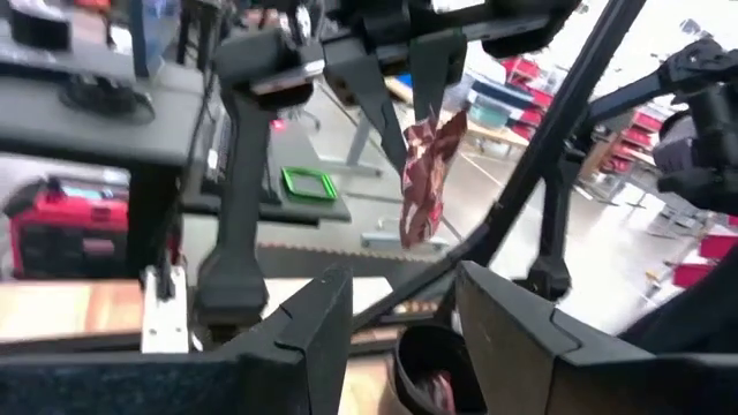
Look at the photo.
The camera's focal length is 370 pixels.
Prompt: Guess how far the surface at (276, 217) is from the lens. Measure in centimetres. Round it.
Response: 79 centimetres

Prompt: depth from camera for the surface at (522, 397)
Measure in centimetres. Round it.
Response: 7 centimetres

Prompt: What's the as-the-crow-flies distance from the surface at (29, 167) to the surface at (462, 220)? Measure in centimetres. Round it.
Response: 299 centimetres

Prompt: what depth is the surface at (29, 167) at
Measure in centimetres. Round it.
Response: 200 centimetres

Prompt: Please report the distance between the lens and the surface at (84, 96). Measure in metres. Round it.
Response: 0.66 metres

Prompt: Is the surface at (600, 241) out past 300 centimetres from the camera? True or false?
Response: true

